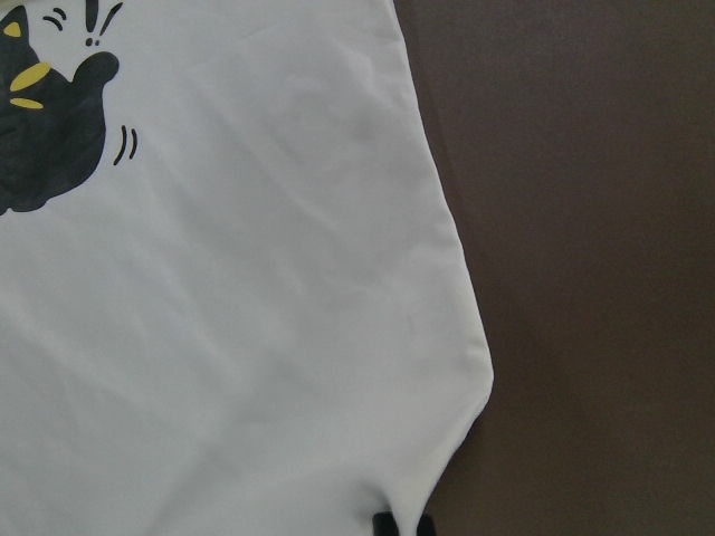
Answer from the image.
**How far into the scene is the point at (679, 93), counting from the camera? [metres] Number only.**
0.220

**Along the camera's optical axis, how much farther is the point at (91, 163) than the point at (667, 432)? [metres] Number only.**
0.064

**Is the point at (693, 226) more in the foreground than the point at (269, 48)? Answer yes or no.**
yes

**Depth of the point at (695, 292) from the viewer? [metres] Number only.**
0.213

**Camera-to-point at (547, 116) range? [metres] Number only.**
0.231

